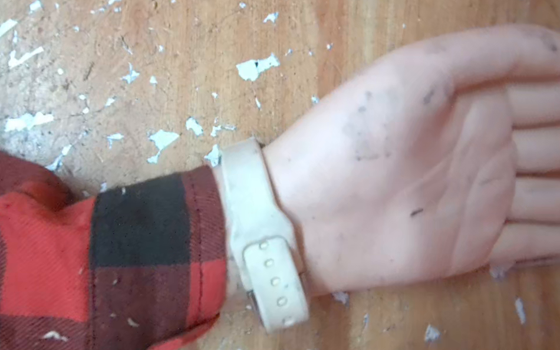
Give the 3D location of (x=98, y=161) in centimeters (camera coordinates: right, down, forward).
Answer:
(-8.1, -0.6, 16.8)

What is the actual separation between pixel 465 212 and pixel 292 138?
0.07 metres

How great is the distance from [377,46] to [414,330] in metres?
0.12

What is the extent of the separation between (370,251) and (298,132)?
0.05 metres

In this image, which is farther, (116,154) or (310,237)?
(116,154)

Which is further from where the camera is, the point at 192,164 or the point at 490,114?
the point at 192,164

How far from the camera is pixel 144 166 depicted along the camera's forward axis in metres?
0.17

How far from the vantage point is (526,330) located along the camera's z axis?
0.19 m

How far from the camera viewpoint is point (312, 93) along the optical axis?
7.46 inches

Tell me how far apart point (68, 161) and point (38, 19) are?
64mm

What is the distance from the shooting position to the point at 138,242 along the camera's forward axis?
12.0cm

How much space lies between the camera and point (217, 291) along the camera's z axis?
0.421 ft

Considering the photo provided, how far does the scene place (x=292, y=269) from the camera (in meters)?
0.12

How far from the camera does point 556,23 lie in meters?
0.22

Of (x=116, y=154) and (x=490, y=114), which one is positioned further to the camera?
(x=116, y=154)

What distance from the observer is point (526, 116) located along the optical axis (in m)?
0.15

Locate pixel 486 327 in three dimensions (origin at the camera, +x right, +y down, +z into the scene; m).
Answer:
(0.091, 0.063, 0.189)

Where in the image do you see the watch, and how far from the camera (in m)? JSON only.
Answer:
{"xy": [260, 219], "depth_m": 0.126}
